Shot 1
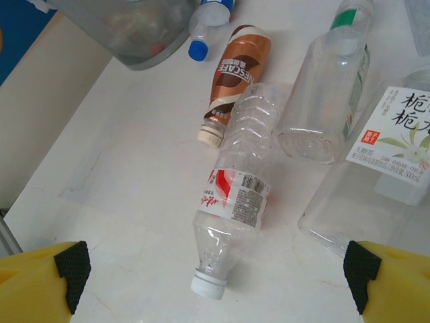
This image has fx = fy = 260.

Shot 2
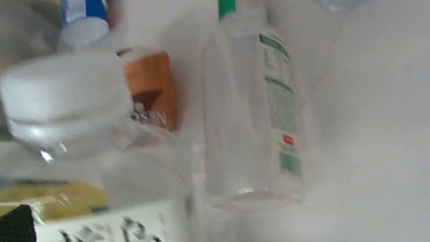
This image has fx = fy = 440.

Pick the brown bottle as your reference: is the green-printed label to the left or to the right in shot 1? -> right
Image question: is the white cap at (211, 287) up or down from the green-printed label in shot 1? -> down
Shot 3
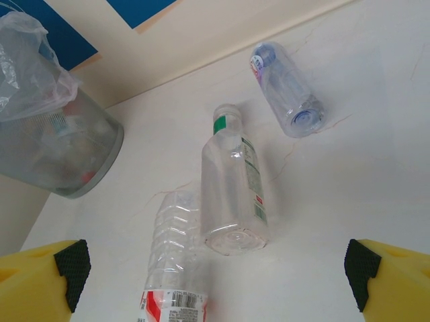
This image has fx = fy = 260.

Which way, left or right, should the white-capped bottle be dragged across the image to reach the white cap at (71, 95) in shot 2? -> left
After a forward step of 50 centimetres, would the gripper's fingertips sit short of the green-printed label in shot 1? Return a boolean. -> False
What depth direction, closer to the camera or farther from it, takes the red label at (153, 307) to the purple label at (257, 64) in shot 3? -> farther
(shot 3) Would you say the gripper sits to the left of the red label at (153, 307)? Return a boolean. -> False
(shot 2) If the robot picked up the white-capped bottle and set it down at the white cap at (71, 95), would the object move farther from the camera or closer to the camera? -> closer
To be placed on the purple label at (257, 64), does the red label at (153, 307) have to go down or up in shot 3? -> up
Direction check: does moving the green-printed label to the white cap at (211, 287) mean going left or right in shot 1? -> left
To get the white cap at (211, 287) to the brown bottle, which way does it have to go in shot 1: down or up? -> up
